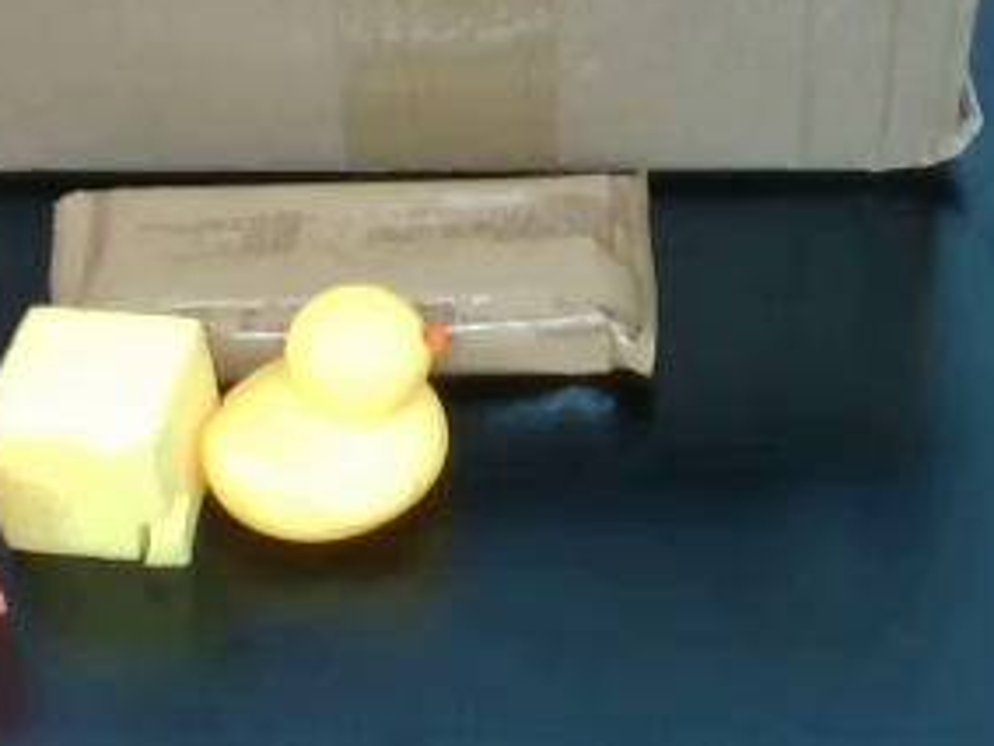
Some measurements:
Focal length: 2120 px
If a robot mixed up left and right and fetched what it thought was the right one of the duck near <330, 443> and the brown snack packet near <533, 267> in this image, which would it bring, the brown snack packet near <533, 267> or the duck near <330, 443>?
The duck
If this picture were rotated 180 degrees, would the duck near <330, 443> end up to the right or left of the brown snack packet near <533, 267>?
Right
